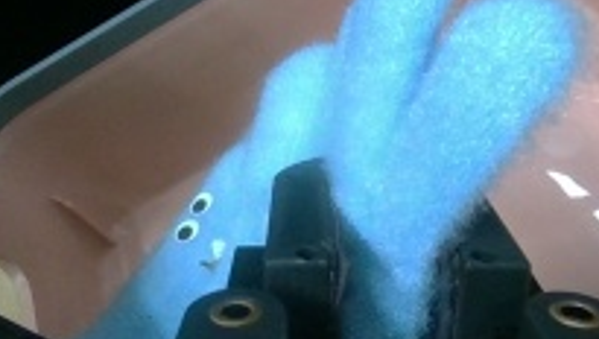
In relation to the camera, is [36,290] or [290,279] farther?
[36,290]

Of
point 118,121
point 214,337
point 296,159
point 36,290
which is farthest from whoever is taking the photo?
point 118,121

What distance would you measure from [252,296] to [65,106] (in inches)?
8.02

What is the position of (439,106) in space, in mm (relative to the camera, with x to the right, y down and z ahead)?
(18, -8, 83)

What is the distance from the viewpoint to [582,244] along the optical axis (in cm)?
22.0

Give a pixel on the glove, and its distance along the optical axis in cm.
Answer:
[419, 112], 8.5 cm

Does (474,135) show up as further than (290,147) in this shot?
No

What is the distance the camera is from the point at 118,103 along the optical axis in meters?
0.26

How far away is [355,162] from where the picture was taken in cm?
8.9

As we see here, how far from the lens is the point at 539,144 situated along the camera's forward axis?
0.25 m

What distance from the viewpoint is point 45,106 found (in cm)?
24.8

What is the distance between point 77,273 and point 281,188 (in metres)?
0.20

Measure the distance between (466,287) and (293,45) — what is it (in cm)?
20.9

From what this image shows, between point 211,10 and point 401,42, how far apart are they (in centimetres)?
17.1

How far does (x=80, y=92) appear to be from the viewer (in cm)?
25.1

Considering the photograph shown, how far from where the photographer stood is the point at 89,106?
256mm

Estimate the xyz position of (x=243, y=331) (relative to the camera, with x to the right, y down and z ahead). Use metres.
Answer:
(-0.006, 0.017, 0.066)

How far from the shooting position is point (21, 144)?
0.25m
